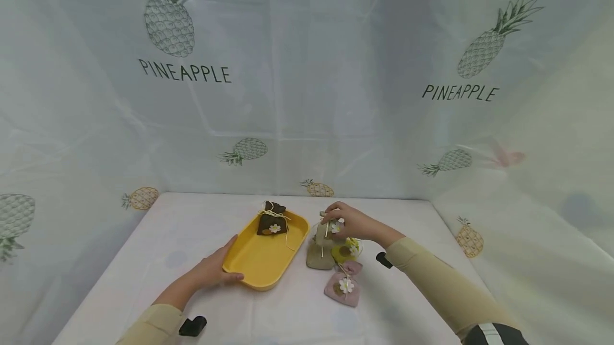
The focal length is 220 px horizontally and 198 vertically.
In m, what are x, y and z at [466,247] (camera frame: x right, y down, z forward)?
(0.488, 0.254, 0.666)

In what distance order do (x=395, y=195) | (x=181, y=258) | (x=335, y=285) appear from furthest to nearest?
(x=395, y=195) → (x=181, y=258) → (x=335, y=285)

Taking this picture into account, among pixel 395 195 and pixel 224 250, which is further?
pixel 395 195

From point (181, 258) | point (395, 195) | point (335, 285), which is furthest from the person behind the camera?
point (395, 195)

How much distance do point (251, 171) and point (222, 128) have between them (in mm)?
181

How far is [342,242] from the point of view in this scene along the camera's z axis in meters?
0.524

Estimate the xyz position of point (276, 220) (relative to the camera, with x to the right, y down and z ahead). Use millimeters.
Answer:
(-88, 154, 631)

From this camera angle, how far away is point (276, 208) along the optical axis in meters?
0.634

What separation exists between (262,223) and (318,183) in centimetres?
24.1

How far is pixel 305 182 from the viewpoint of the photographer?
746 millimetres

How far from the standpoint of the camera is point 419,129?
0.598 m

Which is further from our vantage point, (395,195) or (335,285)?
(395,195)

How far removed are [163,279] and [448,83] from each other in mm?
831

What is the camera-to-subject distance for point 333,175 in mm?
733

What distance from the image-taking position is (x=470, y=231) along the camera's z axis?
673 millimetres

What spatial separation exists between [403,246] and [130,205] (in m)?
0.748

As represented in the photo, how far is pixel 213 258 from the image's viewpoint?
0.510 metres

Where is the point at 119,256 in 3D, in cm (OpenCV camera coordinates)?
(-49.9, 24.9, 58.5)

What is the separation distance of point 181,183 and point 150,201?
0.114 meters

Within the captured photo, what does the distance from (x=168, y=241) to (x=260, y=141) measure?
0.406 meters

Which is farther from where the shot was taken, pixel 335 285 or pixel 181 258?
pixel 181 258

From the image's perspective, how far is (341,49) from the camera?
0.440m

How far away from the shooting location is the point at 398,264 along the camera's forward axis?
398mm
